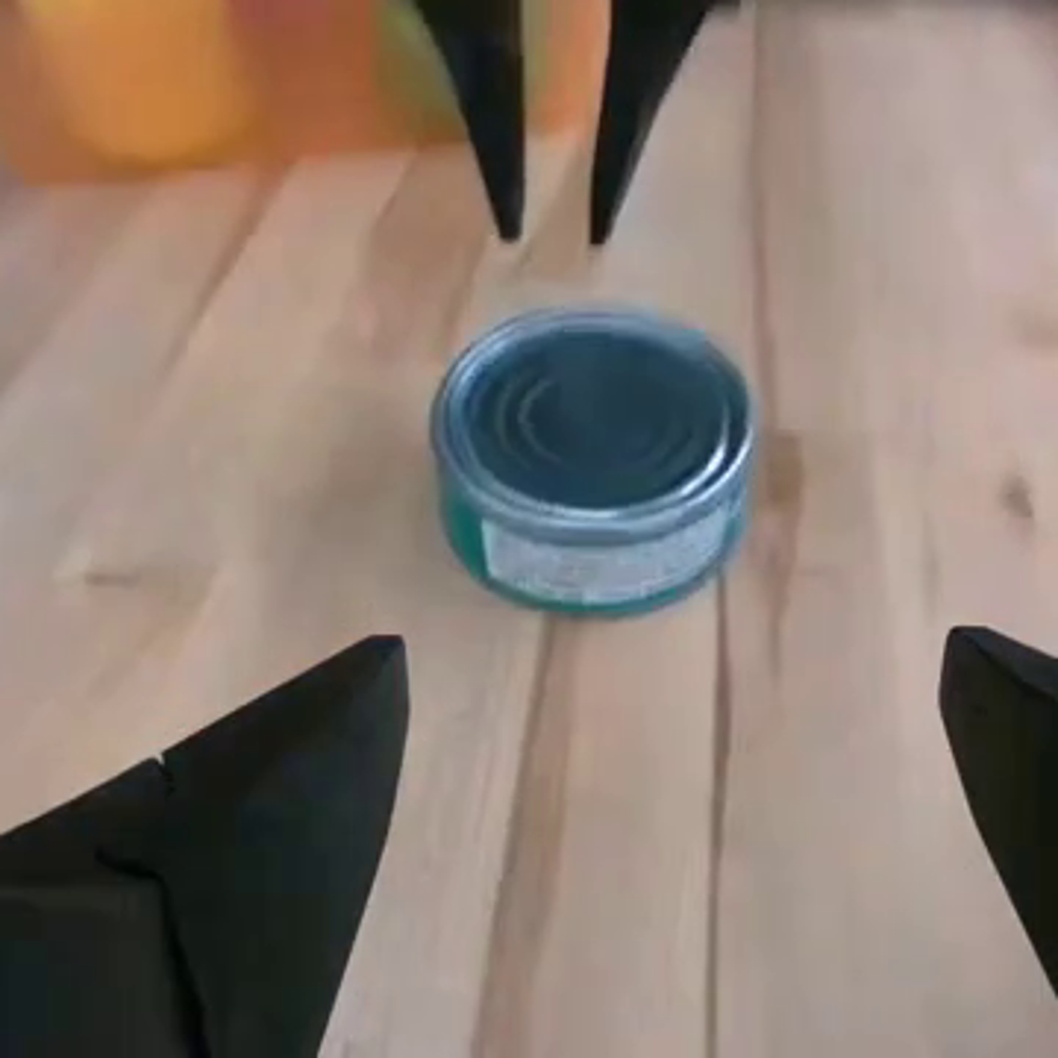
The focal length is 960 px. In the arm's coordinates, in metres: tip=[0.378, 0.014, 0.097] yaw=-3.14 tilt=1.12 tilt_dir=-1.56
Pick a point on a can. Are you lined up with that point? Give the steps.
Can: at (589, 465)
Going straight down, the gripper lands at: (673, 993)
Offset right in the image ≈ -0.017 m
Offset up in the image ≈ 0.112 m
Image right, in the arm's axes = (cos(yaw), sin(yaw)) = (cos(-3.14), sin(-3.14)) = (-1.000, -0.002)
Image up, in the arm's axes = (-sin(yaw), cos(yaw)) = (0.002, -1.000)
Move = offset right × image right + offset up × image up = -0.017 × (-1.000, -0.002) + 0.112 × (0.002, -1.000) = (0.017, -0.112) m
New position = tip + move = (0.378, 0.014) + (0.017, -0.112) = (0.395, -0.098) m
Distance to move = √(0.017² + (-0.112)²) = 0.113 m
Lined up (within 0.02 m)? 0.113 ≥ 0.02, so no
